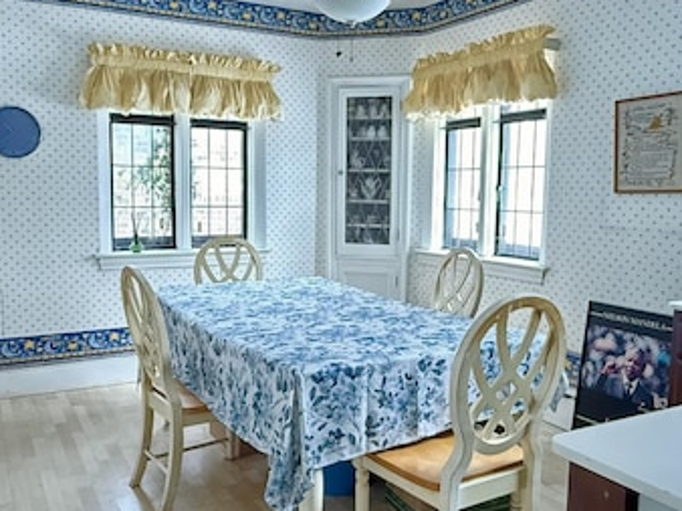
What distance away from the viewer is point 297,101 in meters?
5.03

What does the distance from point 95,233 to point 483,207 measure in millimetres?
2622

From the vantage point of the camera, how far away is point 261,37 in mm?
4867

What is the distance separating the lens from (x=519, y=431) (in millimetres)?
2083

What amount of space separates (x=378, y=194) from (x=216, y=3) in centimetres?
182

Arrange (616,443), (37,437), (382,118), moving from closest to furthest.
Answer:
1. (616,443)
2. (37,437)
3. (382,118)

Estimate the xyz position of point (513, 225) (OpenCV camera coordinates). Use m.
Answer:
(1.13, -0.20, 4.31)

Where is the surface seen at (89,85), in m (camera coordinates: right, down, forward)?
(-1.62, -1.09, 4.22)

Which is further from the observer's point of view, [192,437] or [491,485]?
[192,437]

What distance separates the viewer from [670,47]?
3219mm

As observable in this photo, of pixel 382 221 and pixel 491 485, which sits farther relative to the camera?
pixel 382 221

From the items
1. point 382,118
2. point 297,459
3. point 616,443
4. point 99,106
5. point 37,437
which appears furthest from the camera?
point 382,118

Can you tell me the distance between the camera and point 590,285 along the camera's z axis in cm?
367

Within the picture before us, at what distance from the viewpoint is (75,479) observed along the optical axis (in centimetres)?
301

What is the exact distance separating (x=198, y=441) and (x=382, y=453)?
1634 millimetres

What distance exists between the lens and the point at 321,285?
3617 millimetres

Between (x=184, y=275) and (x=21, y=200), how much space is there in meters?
1.17

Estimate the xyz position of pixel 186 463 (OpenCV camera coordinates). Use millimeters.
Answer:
(-765, 1031, 3237)

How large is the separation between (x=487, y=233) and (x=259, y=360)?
104 inches

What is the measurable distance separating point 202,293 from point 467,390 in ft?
5.98

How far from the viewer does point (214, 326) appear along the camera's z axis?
2.61m

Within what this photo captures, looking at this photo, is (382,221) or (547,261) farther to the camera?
(382,221)

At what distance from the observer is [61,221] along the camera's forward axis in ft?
14.1
